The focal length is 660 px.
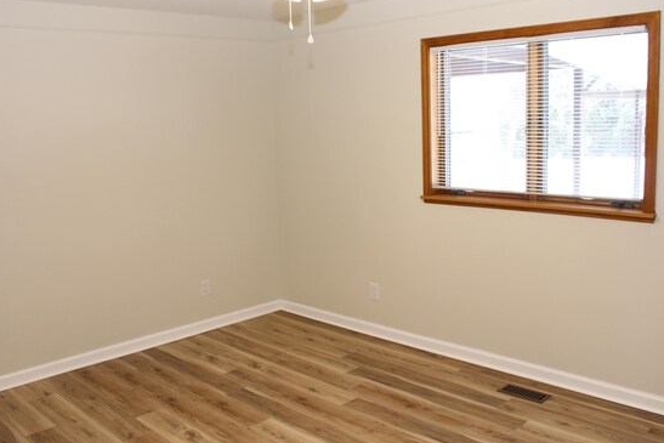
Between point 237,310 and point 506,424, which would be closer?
point 506,424

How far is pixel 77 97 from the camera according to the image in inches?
164

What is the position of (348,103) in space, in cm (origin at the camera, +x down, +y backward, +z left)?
(-83, -469, -12)

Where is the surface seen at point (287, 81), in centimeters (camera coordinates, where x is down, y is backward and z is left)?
(-108, -513, 35)

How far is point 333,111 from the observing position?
4808 millimetres

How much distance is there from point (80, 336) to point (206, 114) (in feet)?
5.80

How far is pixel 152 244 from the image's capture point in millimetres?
4615

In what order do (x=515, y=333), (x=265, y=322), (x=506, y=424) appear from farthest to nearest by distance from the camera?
(x=265, y=322) > (x=515, y=333) > (x=506, y=424)

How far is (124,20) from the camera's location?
4.31 metres

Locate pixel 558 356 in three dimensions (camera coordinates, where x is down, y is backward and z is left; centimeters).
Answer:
(77, -378, -130)

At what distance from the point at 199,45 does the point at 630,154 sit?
9.69 ft

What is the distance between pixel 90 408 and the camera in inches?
144

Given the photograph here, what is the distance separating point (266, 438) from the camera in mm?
3289

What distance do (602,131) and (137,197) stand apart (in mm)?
2937

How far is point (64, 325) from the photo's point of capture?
166 inches

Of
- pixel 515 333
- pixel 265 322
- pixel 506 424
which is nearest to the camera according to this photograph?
pixel 506 424

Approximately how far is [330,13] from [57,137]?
201cm

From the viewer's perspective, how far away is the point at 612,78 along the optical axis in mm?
3434

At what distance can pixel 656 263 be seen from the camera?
3.34m

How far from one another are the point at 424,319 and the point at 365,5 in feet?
7.02

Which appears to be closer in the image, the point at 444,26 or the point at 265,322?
the point at 444,26

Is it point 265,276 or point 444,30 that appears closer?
point 444,30

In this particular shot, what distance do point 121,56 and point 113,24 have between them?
200 mm
